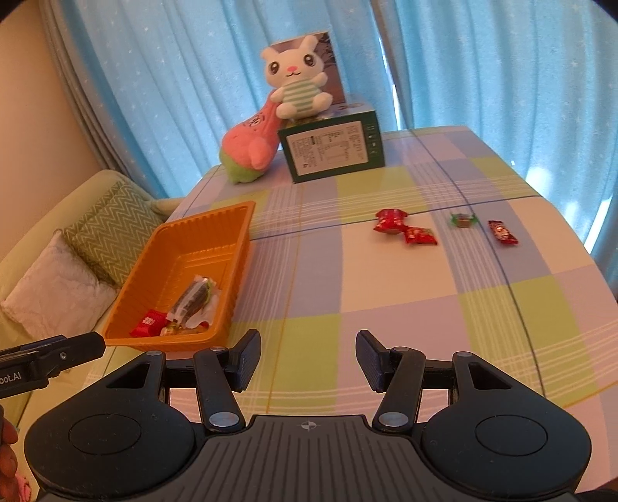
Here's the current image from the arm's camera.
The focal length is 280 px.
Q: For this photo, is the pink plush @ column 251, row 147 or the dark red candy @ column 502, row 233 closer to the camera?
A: Going with the dark red candy.
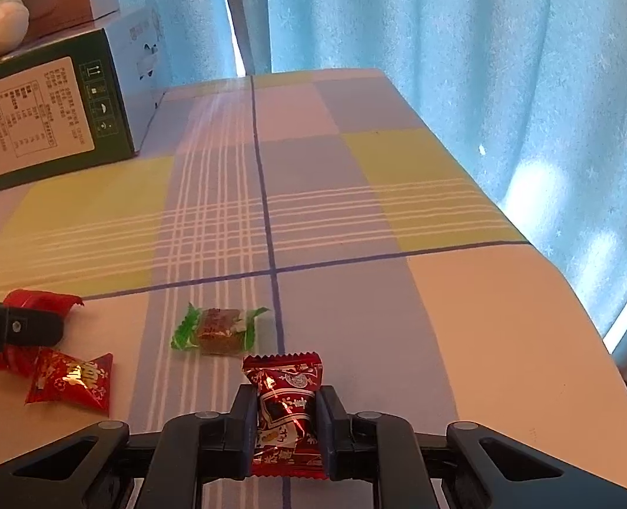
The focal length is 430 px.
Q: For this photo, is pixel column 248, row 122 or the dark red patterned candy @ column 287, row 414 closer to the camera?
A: Going with the dark red patterned candy @ column 287, row 414.
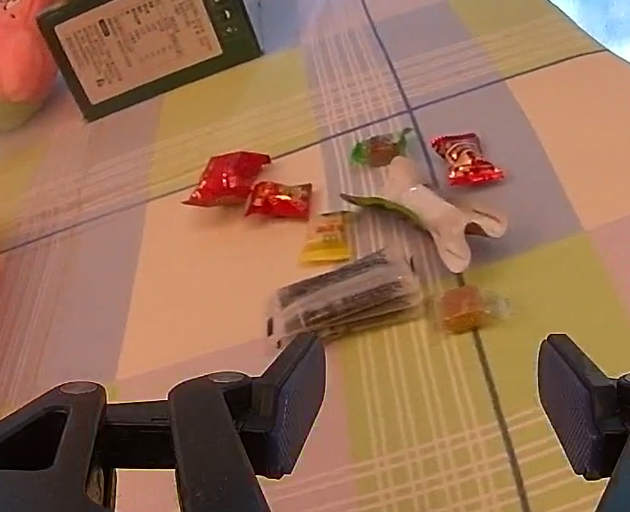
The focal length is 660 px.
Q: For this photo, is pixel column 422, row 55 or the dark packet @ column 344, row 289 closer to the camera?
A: Going with the dark packet @ column 344, row 289.
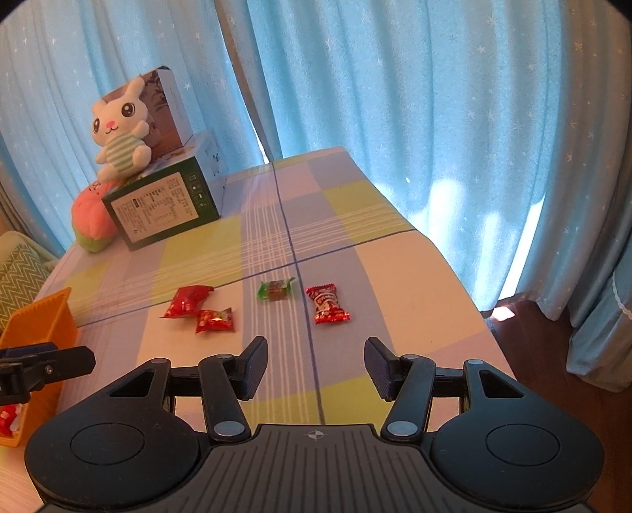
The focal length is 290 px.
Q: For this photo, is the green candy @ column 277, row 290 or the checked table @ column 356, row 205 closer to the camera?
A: Going with the green candy.
